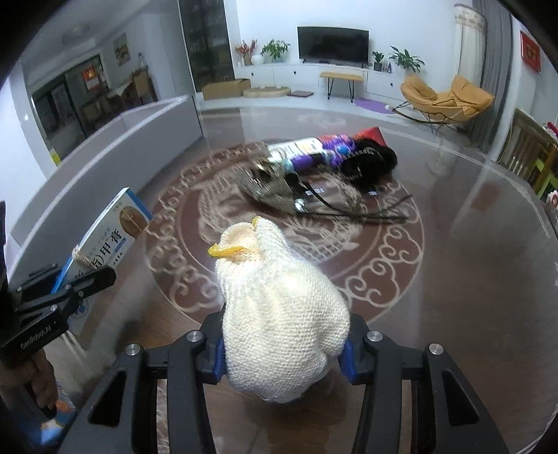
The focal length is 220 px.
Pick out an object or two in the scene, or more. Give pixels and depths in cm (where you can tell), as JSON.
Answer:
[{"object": "cream knitted glove", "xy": [283, 314], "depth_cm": 7.0}, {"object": "glossy brown table", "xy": [471, 279]}]

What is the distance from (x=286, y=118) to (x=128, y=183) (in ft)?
1.104

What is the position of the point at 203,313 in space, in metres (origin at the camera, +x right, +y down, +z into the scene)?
(-0.068, 0.063, 0.169)

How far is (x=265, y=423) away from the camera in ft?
0.368

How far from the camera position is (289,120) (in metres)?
0.406

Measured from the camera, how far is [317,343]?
2.79 inches

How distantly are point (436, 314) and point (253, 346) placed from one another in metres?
0.171

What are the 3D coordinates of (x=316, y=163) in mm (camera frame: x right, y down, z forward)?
(44, -100, 267)

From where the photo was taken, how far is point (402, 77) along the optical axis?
64.67 inches

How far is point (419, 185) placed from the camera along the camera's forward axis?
254 millimetres

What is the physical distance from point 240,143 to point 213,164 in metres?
0.072

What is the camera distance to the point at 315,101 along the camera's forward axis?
1.962 meters

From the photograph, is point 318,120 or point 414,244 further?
point 318,120

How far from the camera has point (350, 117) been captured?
410 mm

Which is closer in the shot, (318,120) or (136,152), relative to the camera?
(136,152)

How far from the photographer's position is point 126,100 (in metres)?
2.602

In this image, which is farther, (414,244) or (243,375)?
(414,244)

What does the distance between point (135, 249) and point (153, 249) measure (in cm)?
3.2
